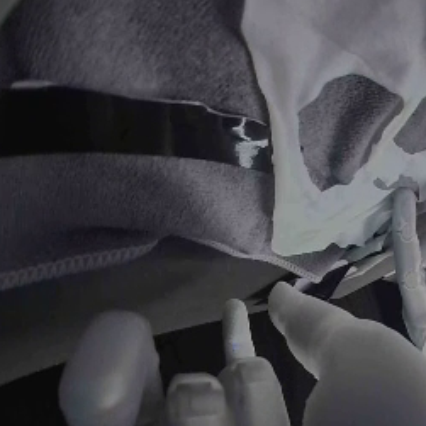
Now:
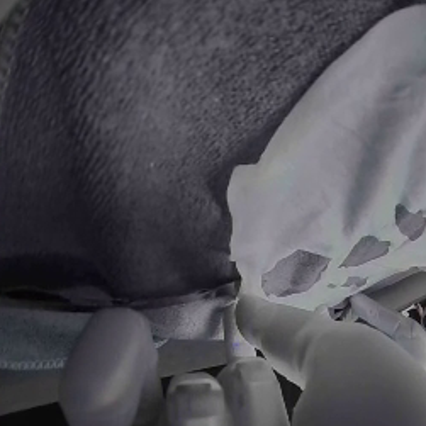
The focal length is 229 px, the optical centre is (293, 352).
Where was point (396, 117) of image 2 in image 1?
out of view
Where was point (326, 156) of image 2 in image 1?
out of view
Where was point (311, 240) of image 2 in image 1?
[379, 42]
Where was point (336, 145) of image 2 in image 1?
out of view
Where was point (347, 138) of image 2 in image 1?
out of view
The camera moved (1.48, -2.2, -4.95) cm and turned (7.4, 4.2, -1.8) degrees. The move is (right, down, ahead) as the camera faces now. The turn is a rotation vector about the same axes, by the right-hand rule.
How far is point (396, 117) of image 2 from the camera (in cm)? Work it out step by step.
Same point in image 1: out of view, so can't triangulate
Depth by eye ~ 4.8 cm
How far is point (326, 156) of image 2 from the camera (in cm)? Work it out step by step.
Same point in image 1: out of view, so can't triangulate
Depth by eye ~ 5.9 cm
